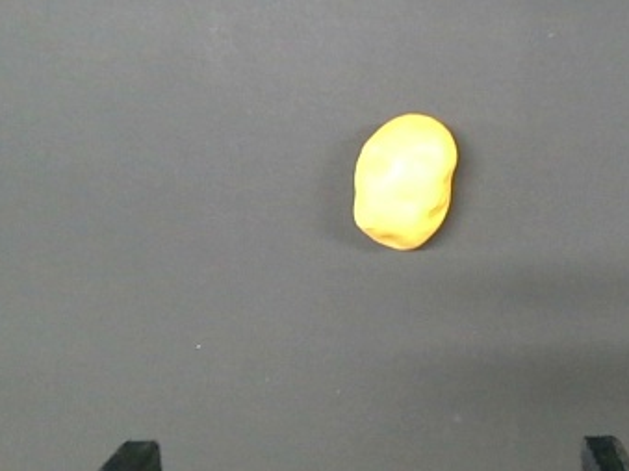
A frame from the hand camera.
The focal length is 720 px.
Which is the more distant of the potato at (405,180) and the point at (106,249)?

The point at (106,249).

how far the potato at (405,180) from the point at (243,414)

Approximately 22.7 cm.

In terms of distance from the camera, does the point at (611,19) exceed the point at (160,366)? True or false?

False.

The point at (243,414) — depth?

Approximately 56.3 cm.

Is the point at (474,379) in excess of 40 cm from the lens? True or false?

True.

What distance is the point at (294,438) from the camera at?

Approximately 56.1 cm.

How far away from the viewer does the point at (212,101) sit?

Approximately 52.5 cm.

